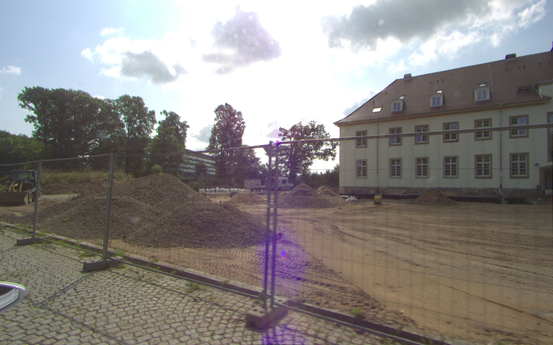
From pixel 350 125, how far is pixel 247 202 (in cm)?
1853

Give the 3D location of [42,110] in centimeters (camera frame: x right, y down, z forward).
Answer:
(-6507, -1802, 7853)

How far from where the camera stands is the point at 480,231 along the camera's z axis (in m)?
11.6

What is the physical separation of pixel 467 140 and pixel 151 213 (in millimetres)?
33386

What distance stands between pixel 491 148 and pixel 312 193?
21.2 meters

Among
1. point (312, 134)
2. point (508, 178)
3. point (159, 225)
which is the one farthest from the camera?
point (312, 134)

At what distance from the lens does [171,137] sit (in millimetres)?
75474

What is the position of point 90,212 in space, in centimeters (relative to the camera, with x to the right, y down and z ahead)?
(-680, 120, 1030)

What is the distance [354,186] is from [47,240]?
115 ft

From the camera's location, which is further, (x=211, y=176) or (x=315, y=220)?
(x=211, y=176)

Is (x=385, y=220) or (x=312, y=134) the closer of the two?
(x=385, y=220)

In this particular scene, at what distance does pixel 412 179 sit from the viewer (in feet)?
112

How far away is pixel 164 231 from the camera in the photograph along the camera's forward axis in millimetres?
8682

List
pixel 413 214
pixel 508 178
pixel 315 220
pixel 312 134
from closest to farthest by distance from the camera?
pixel 315 220
pixel 413 214
pixel 508 178
pixel 312 134

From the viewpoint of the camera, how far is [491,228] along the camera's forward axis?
12684 mm

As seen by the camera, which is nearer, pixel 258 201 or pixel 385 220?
pixel 385 220

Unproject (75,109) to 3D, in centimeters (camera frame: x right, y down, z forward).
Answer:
(-5549, -1812, 7796)

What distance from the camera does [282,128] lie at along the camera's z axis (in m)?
79.1

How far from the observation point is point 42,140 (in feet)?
255

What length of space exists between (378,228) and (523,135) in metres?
27.1

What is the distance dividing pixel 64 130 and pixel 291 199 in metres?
80.7

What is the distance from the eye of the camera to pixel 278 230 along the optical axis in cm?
1181

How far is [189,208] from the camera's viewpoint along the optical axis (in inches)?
377
